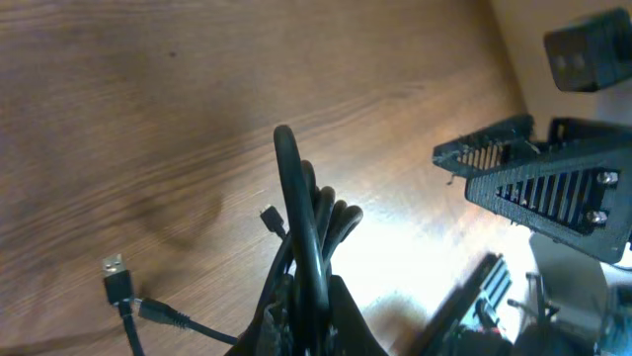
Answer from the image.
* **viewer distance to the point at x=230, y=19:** 33.9 centimeters.
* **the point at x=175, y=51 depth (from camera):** 30.1 centimeters.
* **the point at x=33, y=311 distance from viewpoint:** 22.1 centimeters.
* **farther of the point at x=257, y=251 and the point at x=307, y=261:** The point at x=257, y=251.
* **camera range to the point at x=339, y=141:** 40.2 centimeters.
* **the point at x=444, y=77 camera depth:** 56.4 centimeters.
